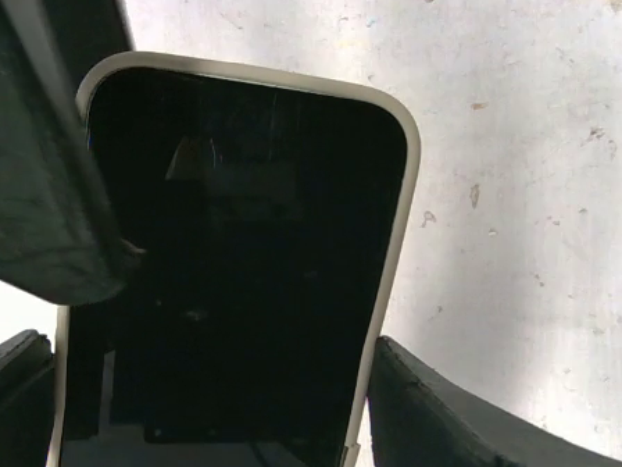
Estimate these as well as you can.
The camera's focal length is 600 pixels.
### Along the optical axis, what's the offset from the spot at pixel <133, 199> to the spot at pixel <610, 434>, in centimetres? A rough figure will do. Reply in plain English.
Just about 14 cm.

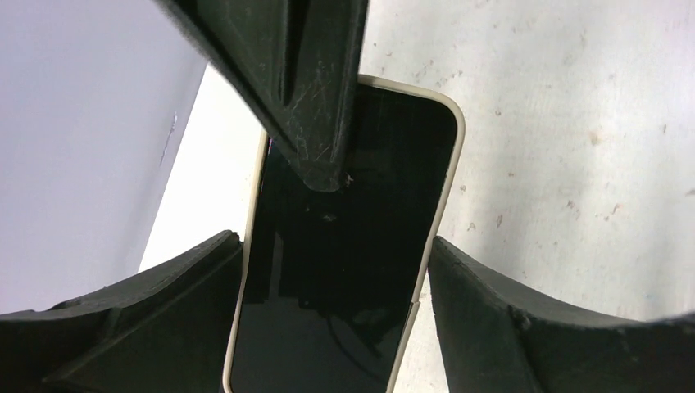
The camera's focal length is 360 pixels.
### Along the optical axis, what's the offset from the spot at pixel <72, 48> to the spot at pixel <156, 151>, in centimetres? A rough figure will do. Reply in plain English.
Just about 12 cm.

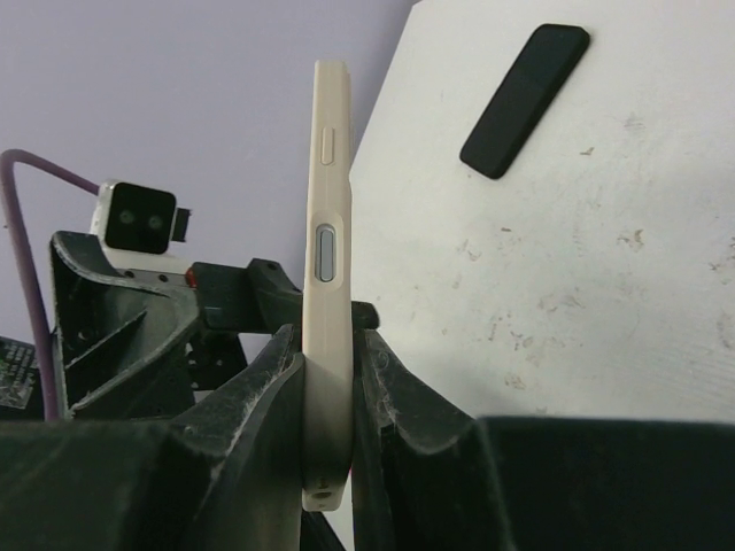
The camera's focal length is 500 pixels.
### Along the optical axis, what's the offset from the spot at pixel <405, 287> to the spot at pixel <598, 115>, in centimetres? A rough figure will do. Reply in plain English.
Just about -15 cm.

